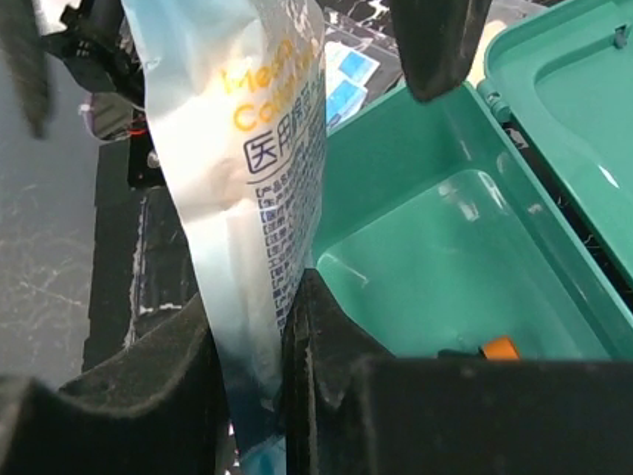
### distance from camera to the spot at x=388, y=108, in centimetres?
about 31.1 cm

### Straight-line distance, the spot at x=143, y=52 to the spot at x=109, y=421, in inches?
about 2.0 in

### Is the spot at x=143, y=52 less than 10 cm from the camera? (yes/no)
yes

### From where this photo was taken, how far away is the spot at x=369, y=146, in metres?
about 0.336 m

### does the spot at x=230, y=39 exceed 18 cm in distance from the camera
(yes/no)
no

